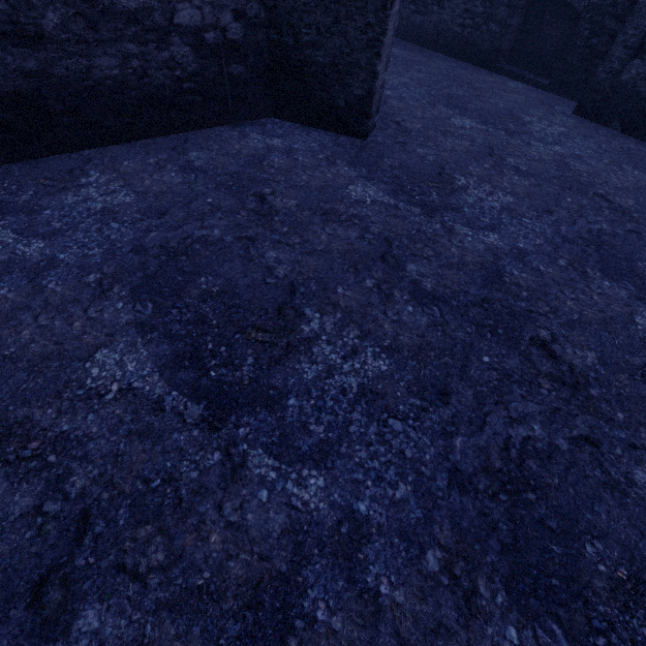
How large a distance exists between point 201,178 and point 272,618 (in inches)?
168

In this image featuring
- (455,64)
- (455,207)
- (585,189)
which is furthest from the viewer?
(455,64)

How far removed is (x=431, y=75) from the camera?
7.62m

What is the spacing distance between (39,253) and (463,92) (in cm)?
812

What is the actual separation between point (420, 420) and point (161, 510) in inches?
67.1

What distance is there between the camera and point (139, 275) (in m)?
2.99

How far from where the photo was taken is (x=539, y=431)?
235 cm

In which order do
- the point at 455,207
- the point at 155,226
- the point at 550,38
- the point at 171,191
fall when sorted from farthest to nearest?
1. the point at 550,38
2. the point at 455,207
3. the point at 171,191
4. the point at 155,226

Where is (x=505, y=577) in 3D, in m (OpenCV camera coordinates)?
(1.00, 1.39, 1.81)

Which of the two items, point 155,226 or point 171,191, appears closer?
point 155,226

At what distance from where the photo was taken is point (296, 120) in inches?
208

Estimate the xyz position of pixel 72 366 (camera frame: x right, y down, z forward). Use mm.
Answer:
(-1796, 310, 2380)

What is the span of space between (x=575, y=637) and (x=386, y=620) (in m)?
0.97

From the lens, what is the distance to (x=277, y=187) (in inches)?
161

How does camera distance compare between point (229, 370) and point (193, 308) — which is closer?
point (229, 370)

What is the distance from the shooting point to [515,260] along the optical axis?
3.56 metres

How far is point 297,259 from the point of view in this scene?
10.8 ft

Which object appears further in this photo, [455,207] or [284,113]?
[284,113]

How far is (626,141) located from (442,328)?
6.47 m

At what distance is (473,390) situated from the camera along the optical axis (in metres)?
2.52

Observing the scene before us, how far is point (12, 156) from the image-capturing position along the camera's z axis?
392cm

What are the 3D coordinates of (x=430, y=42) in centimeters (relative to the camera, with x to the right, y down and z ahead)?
(297, -773, 908)

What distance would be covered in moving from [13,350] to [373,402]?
8.69ft
